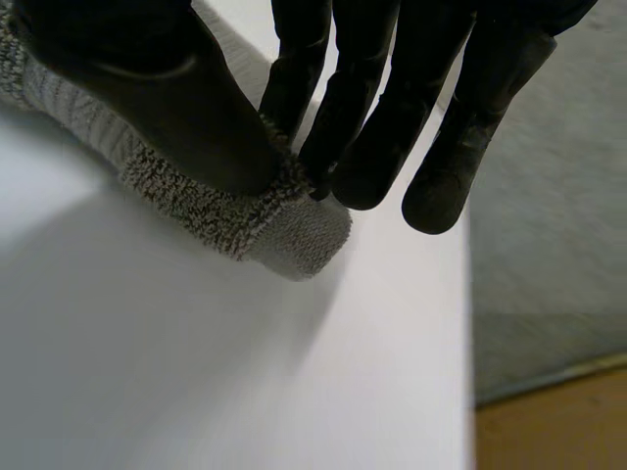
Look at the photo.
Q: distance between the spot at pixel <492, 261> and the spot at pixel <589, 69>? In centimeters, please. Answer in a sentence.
It's about 34.9 cm.
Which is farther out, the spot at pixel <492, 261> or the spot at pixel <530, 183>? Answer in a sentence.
The spot at pixel <492, 261> is further.
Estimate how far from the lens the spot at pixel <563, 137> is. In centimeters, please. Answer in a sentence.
It's 57.8 cm away.
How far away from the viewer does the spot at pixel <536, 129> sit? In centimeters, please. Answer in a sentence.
It's about 58.4 cm away.
